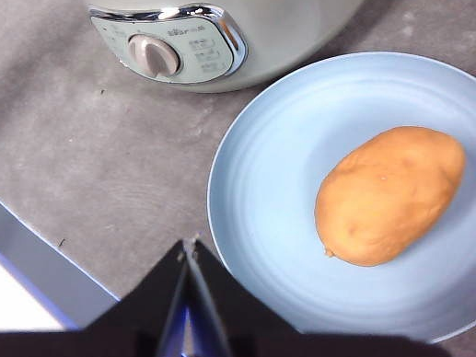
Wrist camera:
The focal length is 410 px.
how wide the potato is (cm)? Reply in plain English. Answer: That'd be about 6.0 cm.
Which is the more distant of the potato and the plate? Reply in plain English. Answer: The plate, I'd say.
I'd like the real length of the potato, please. Give it in cm. Reply in plain English. Answer: I'd guess 9.2 cm.
